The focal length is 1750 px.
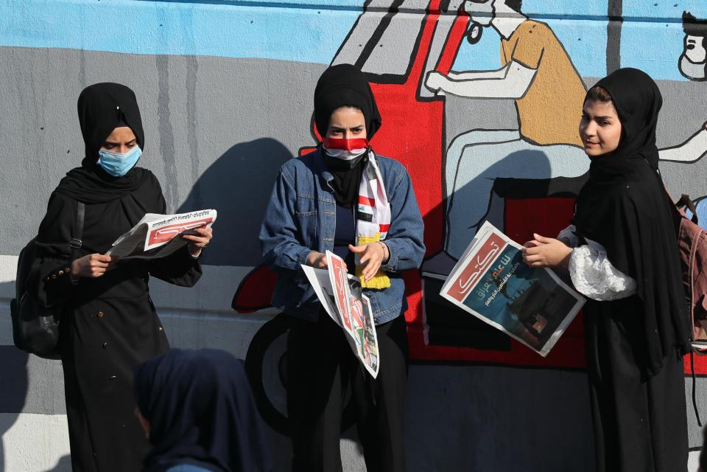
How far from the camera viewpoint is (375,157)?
318 inches

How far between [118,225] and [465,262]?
153 cm

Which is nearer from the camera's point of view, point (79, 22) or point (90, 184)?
point (90, 184)

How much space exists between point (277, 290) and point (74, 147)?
1.86 m

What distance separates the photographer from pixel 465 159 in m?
8.92

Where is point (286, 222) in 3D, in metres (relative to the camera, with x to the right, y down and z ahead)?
(-0.30, -0.06, 7.84)

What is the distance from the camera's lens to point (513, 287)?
7.82 metres

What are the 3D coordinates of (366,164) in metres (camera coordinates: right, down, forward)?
(0.06, -0.32, 7.86)

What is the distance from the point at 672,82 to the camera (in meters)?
8.58

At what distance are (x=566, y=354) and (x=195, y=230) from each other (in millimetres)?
2387

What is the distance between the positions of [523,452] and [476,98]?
6.03 ft

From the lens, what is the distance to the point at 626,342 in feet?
24.3

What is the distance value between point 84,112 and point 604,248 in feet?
7.39

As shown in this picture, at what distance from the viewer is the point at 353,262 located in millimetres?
7777

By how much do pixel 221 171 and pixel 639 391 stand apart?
2.84m

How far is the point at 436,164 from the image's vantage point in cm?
897

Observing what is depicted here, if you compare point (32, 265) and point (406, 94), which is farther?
point (406, 94)

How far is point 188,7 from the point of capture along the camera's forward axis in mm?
9016

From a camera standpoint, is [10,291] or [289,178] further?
[10,291]

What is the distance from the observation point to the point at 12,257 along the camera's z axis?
957 centimetres

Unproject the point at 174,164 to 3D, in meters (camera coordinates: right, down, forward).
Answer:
(-0.95, -0.38, 9.29)
